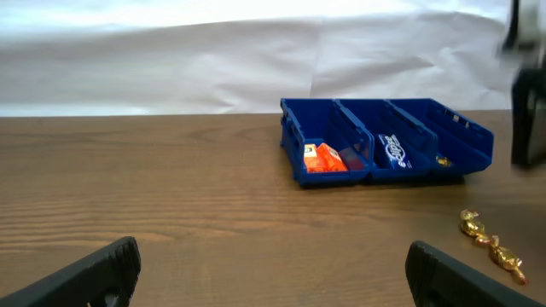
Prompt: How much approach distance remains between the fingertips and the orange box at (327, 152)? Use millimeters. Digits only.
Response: 314

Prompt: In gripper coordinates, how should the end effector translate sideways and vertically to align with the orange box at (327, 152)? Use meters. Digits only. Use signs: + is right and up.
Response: (0.072, -0.112)

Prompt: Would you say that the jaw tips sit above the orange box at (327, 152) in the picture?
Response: no

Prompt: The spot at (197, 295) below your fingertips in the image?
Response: yes

